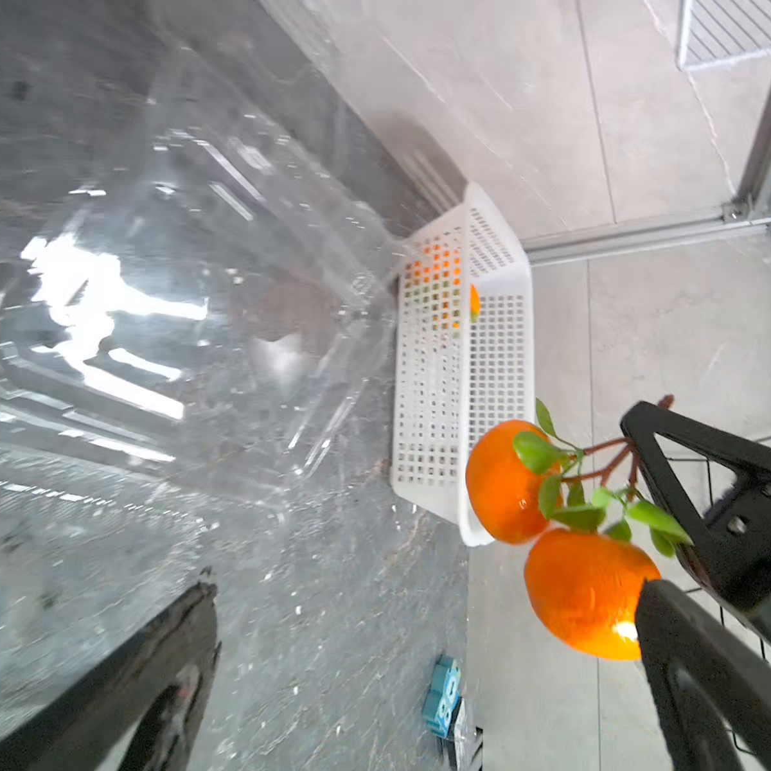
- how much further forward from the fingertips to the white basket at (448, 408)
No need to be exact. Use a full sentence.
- The axial distance from the jaws to the white basket at (448, 408) is 30 centimeters.
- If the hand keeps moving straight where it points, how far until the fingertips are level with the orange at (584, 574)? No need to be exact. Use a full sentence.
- The gripper's remaining advance to be level with the orange at (584, 574) is 6 centimeters.
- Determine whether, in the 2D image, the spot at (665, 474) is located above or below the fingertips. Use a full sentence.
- The spot at (665, 474) appears above the fingertips in the 2D image.
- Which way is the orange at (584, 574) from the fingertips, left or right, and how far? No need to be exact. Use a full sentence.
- To line the gripper up with the orange at (584, 574), it needs to move 7 centimeters right.
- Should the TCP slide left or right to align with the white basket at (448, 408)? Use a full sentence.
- Relative to the gripper, the white basket at (448, 408) is on the right.
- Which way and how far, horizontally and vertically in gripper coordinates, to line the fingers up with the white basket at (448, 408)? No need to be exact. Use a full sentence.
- The in-plane displacement from the gripper axis to the white basket at (448, 408) amounts to 2 centimeters right and 13 centimeters down.
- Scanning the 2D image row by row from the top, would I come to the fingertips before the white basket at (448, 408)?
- No.
